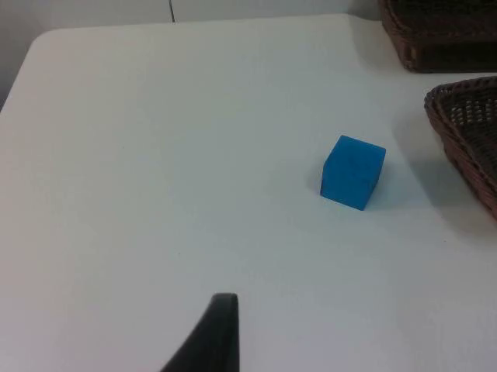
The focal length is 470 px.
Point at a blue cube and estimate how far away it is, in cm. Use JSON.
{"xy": [354, 163], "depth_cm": 47.0}
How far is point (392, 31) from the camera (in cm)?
61.9
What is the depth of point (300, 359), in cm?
39.6
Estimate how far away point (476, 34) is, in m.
0.58
